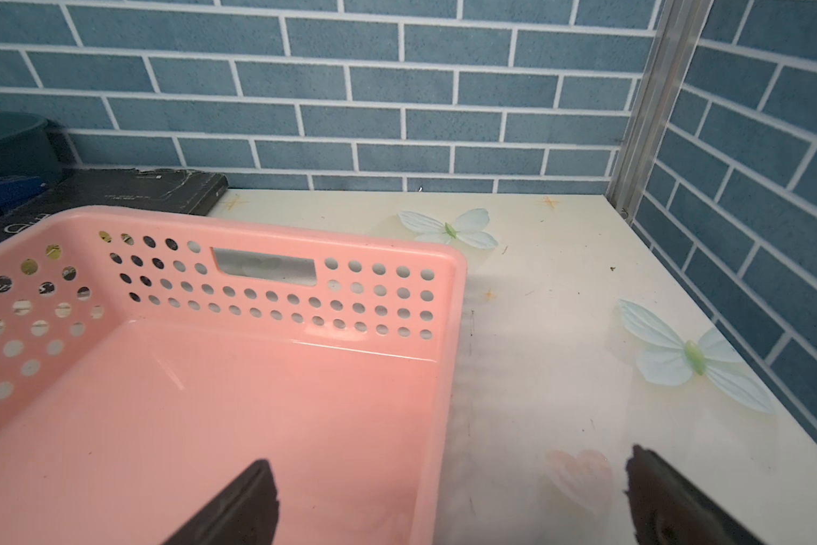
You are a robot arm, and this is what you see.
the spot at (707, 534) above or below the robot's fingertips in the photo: below
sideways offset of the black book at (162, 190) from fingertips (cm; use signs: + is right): -31
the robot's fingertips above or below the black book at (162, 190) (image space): below
